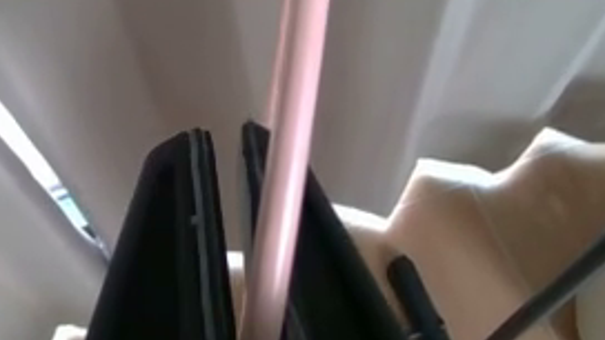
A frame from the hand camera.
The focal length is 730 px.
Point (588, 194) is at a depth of 1.292 m.
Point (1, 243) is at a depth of 0.789 m.
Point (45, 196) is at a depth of 0.715 m.
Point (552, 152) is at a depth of 1.325 m.
